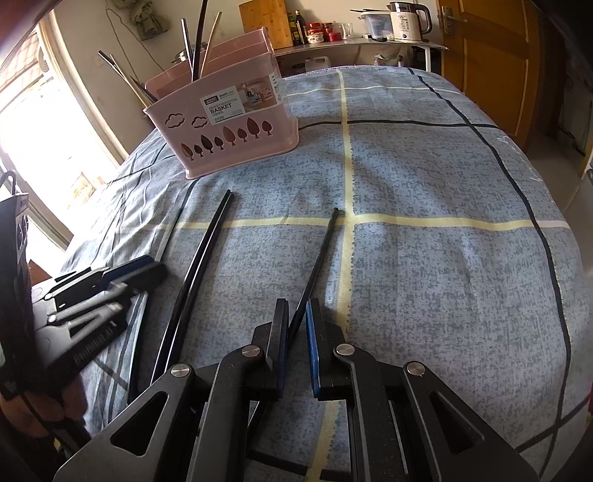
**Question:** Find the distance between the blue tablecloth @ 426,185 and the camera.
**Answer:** approx. 0.150 m

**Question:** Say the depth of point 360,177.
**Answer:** approx. 0.171 m

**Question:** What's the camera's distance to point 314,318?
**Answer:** approx. 0.102 m

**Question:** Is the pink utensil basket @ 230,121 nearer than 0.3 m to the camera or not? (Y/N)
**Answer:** Y

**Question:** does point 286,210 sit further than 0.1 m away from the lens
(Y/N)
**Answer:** Y

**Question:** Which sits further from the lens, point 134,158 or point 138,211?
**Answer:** point 134,158

